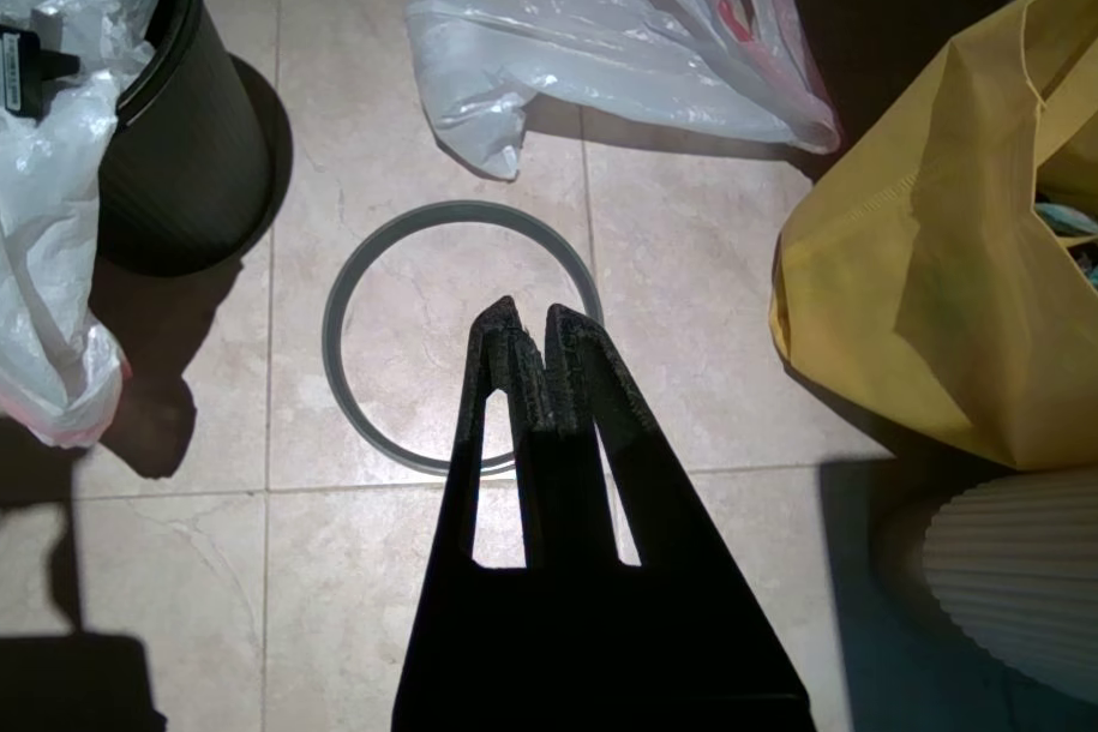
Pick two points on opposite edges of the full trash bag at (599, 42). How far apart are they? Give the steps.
Real span ~ 35.2 cm
Edge pixels: (411, 54), (803, 30)
Span in the image = sqrt((803 - 411)**2 + (54 - 30)**2) = 393 px
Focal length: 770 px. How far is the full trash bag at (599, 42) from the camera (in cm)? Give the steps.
Distance = focal length * real span / span in the image = 770 * 35.2 / 393 = 69.0 cm
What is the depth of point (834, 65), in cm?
72.9
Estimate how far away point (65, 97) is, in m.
0.45
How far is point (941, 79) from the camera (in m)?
0.46
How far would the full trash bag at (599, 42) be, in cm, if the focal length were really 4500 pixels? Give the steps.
Distance = focal length * real span / span in the image = 4500 * 35.2 / 393 = 403.1 cm
